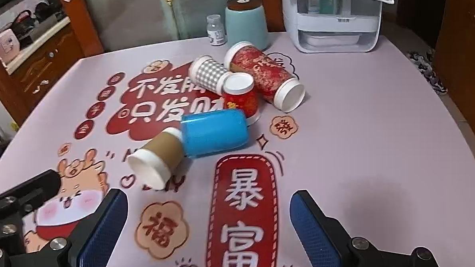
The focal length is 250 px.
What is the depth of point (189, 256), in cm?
29.8
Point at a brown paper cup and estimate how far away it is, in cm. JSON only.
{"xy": [154, 162], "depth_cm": 34.5}
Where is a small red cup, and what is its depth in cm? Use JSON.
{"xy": [238, 93], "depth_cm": 40.8}
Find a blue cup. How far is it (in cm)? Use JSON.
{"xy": [214, 131], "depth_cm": 38.2}
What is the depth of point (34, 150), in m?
0.52
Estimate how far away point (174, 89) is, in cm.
57.5
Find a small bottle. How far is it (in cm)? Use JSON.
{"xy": [216, 34], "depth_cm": 67.4}
